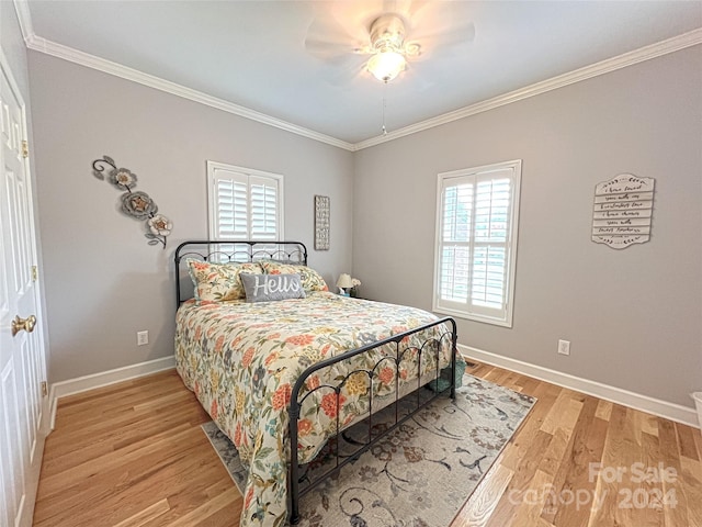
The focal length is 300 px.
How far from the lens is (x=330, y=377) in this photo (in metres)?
1.51

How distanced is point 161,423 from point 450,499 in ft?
6.21

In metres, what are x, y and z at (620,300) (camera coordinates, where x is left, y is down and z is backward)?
(-2.14, 0.29, -2.36)

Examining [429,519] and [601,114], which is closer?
[429,519]

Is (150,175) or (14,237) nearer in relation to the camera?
(14,237)

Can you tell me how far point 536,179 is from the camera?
273cm

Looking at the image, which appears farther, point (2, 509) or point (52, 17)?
point (52, 17)

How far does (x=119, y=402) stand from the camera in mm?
2311

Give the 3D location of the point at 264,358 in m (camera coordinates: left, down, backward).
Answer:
(0.43, 0.48, -1.50)

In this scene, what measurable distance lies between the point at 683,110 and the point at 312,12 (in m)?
2.60

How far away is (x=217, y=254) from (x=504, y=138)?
311 centimetres

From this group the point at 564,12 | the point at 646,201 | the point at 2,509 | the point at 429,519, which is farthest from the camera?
the point at 646,201

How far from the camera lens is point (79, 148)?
2.35 metres

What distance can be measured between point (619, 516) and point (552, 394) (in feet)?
3.92

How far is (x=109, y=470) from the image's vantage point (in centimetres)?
164

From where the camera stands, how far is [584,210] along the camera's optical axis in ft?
8.20

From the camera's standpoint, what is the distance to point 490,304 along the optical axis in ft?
10.1

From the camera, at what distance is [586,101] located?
2445 millimetres

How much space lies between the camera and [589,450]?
72.0 inches

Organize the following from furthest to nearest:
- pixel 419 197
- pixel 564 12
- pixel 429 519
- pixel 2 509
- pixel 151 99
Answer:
pixel 419 197 > pixel 151 99 > pixel 564 12 > pixel 429 519 > pixel 2 509

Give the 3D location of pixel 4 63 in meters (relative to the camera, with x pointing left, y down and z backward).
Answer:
(1.60, -0.92, -1.37)

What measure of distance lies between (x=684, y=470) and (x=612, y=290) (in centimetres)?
121

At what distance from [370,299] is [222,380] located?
2650 millimetres
